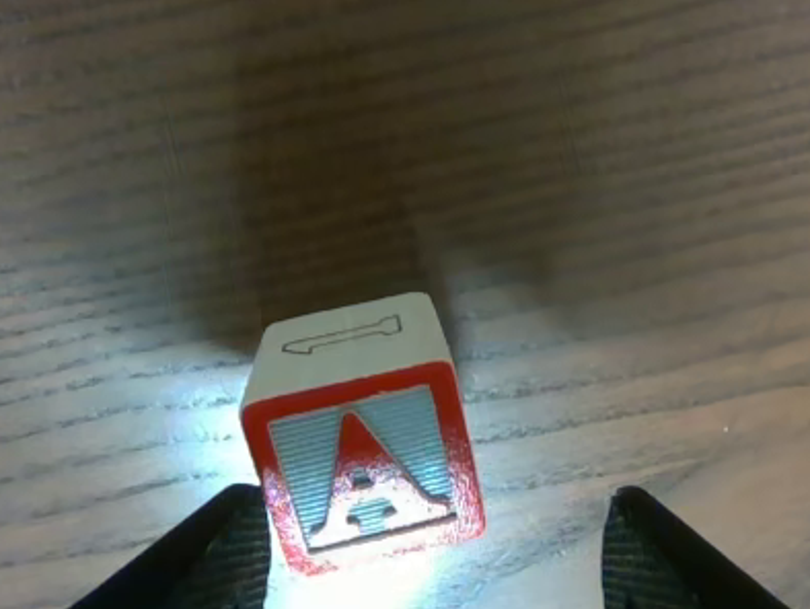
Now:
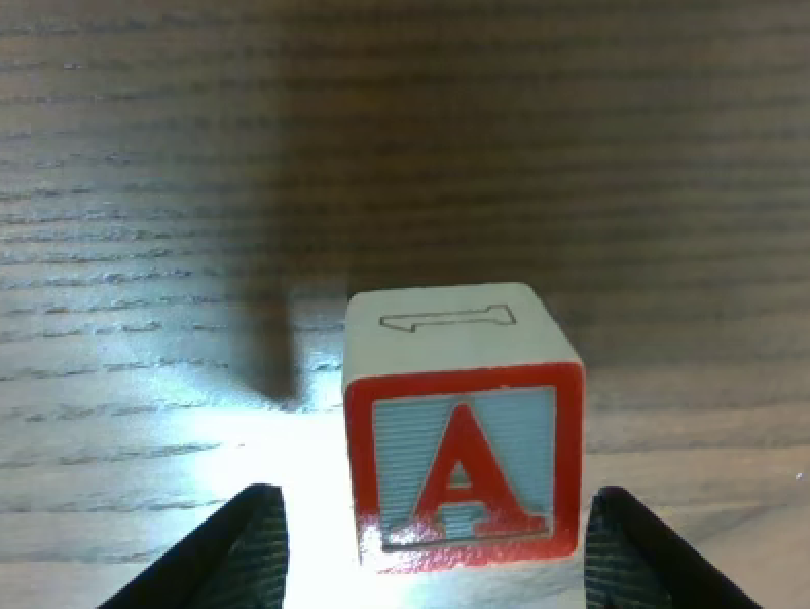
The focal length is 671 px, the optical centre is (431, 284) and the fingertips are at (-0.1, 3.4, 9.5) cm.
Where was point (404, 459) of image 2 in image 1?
[308, 469]
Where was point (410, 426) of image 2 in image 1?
[307, 439]
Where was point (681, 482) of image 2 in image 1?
[614, 451]
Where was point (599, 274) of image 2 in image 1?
[522, 265]
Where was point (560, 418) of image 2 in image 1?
[440, 413]
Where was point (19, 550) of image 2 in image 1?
[12, 602]
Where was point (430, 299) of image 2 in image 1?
[331, 320]
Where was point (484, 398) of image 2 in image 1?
[367, 404]
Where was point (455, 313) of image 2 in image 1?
[350, 330]
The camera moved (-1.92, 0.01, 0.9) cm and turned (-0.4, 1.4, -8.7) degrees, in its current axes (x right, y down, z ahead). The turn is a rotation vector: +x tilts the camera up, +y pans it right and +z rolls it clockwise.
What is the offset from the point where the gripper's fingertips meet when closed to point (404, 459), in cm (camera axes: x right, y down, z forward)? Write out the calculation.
In image 1: (308, 469)
Lens distortion: small
With the camera's turn undone = (308, 469) rotated by (0.4, -1.4, 8.7) degrees = (265, 443)
Shift in x = 265 - 404 = -139 px
Pixels from centre = 265 - 431 = -166 px
Depth = (focal length * move right - pixels from centre * move ahead) / shift = (671 * (-1.92) - (-166) * 0.9) / (-139) = (-1288.32 - (-149.4)) / (-139) = -1138.92 / (-139) = 8.2 cm
Right of the camera = (x - centre x) * depth / focal length = (404 - 431) * 8.2 / 671 = -0.3 cm
Down from the camera = (y - centre y) * depth / focal length = (459 - 284) * 8.2 / 671 = 2.1 cm
Offset = (right, down, depth) - fingertips = (-0.3, 2.1, 8.2) - (-0.1, 3.4, 9.5) = (-0.2, -1.3, -1.3) cm
If I closed now, would that point be between the fingertips? maybe
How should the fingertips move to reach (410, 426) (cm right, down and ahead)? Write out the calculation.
In image 1: (307, 439)
Lens distortion: small
With the camera's turn undone = (307, 439) rotated by (0.4, -1.4, 8.7) degrees = (268, 413)
Shift in x = 268 - 410 = -142 px
Pixels from centre = 268 - 431 = -163 px
Depth = (focal length * move right - pixels from centre * move ahead) / shift = (671 * (-1.92) - (-163) * 0.9) / (-142) = (-1288.32 - (-146.7)) / (-142) = -1141.62 / (-142) = 8.0 cm
Right of the camera = (x - centre x) * depth / focal length = (410 - 431) * 8.0 / 671 = -0.3 cm
Down from the camera = (y - centre y) * depth / focal length = (426 - 284) * 8.0 / 671 = 1.7 cm
Offset = (right, down, depth) - fingertips = (-0.3, 1.7, 8.0) - (-0.1, 3.4, 9.5) = (-0.2, -1.7, -1.5) cm
If I closed now, would that point be between the fingertips? no
